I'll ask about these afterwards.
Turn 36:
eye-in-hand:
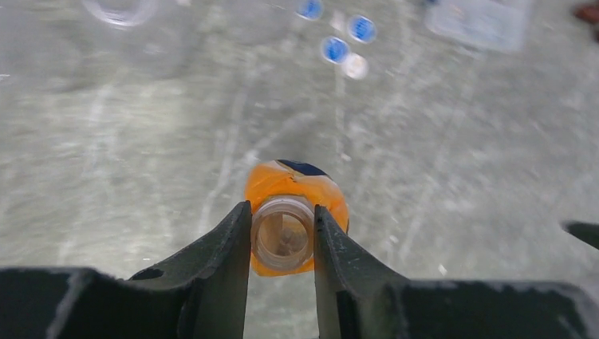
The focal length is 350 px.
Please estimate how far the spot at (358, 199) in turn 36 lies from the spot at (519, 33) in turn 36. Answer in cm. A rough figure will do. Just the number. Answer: 30
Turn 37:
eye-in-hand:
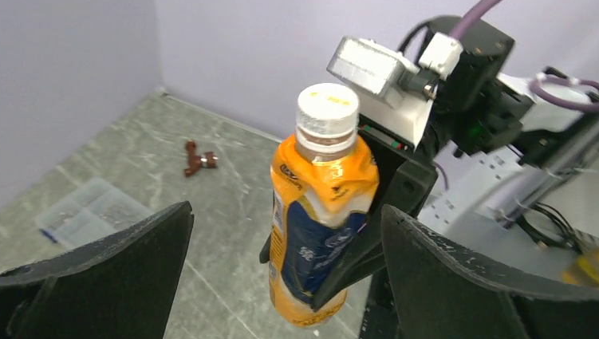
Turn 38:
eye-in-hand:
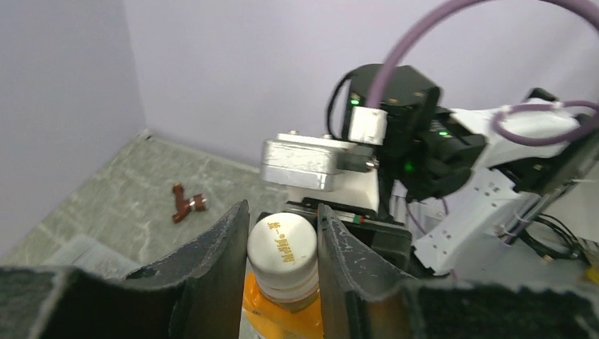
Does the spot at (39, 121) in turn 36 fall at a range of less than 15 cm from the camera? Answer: no
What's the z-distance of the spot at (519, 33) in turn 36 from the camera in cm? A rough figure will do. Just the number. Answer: 44
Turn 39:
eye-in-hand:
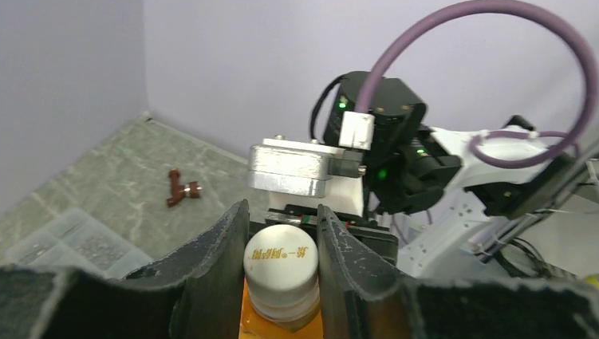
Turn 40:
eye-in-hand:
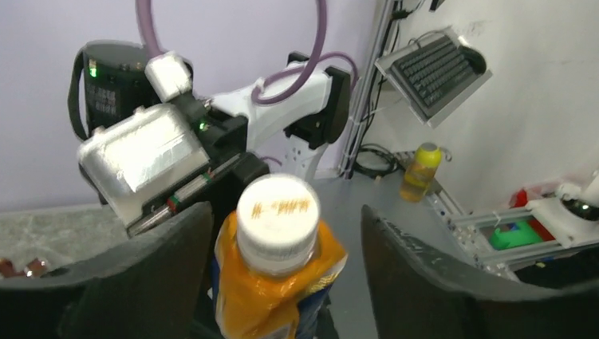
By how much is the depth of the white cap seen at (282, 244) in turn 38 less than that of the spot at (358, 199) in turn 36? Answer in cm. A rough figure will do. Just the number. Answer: 34
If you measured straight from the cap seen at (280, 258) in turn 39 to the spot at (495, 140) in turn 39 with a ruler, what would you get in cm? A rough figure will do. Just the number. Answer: 36
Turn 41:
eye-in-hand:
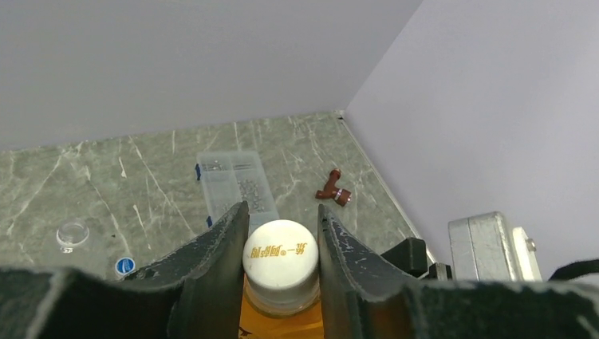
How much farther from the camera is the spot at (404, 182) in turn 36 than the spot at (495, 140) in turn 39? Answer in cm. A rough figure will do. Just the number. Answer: 9
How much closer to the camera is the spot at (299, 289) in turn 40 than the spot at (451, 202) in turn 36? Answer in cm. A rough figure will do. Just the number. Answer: 37
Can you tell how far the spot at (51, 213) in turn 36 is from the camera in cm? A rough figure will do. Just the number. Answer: 36
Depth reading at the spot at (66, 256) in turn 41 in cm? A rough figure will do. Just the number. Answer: 39
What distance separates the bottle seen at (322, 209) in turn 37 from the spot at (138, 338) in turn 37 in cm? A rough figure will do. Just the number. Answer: 11
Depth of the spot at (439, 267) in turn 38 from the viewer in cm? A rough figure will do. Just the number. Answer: 56
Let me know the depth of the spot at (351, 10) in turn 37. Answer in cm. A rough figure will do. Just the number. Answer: 71
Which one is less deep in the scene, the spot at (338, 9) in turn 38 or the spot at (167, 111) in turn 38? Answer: spot at (338, 9) in turn 38
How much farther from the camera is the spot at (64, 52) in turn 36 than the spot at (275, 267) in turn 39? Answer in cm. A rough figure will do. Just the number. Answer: 21
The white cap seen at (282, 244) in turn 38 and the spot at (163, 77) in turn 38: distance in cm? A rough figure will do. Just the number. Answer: 85
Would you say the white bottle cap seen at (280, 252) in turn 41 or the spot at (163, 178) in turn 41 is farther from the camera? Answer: spot at (163, 178) in turn 41
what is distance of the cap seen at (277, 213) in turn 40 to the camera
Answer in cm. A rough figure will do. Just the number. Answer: 12
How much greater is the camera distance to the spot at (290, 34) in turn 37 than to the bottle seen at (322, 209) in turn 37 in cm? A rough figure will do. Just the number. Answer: 60
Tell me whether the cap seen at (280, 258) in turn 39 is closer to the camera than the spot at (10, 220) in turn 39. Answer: yes
